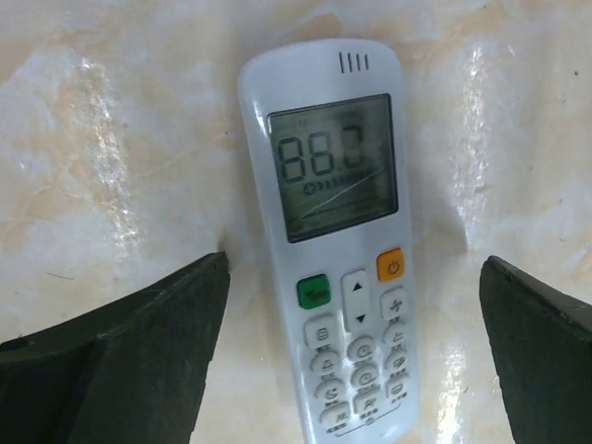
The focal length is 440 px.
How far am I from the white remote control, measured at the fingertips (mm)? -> Approximately 23 mm
